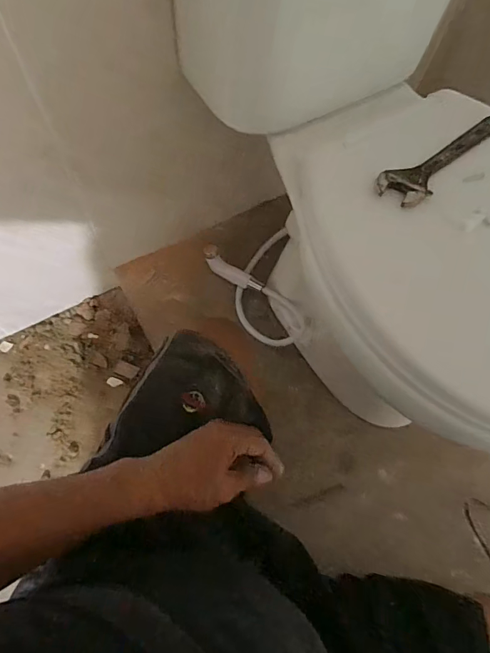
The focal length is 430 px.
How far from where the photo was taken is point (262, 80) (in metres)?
0.525

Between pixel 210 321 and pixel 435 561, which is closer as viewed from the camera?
pixel 435 561

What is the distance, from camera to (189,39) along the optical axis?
0.517 m

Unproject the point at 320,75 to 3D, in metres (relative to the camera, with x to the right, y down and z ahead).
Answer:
(0.093, -0.313, 0.530)

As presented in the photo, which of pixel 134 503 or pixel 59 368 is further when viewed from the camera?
pixel 59 368

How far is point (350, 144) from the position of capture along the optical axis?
497 millimetres

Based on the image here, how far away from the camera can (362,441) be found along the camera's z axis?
2.615ft

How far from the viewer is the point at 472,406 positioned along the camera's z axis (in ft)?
1.417

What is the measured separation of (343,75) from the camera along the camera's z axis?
21.01 inches

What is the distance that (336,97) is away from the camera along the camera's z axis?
0.549m

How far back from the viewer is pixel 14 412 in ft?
2.786

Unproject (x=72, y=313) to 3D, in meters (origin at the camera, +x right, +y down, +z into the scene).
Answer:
(-0.377, -0.028, 0.928)

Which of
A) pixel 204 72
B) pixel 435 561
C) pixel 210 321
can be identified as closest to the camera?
pixel 204 72

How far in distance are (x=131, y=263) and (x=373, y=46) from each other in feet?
1.904

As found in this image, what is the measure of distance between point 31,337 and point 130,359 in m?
0.219

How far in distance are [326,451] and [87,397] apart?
475 mm

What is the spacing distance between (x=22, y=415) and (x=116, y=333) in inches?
9.49

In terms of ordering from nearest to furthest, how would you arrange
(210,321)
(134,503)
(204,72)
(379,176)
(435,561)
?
(134,503) < (379,176) < (204,72) < (435,561) < (210,321)

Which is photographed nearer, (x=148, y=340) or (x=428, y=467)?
(x=428, y=467)

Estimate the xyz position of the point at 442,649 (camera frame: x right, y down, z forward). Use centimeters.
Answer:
(22.1, 36.3, 52.0)

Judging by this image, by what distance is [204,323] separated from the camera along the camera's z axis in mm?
880

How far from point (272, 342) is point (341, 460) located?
243mm

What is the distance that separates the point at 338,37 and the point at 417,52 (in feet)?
0.430
